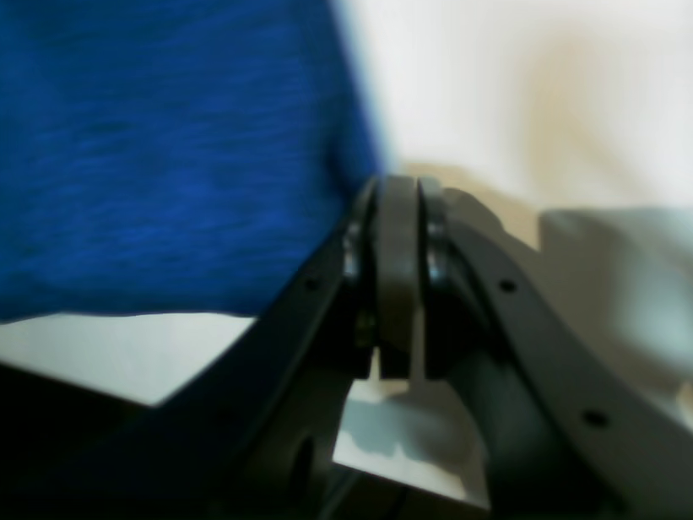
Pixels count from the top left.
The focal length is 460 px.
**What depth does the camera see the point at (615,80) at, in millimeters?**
Roughly 97 mm from the viewpoint.

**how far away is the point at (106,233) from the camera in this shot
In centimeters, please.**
20.6 cm from the camera.

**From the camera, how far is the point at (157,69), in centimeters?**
It's about 16.9 cm away.

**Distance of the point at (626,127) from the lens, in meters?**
Maybe 0.098 m.

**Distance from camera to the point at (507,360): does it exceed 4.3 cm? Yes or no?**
yes

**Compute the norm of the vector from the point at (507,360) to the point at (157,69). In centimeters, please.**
Estimated: 15.7 cm.

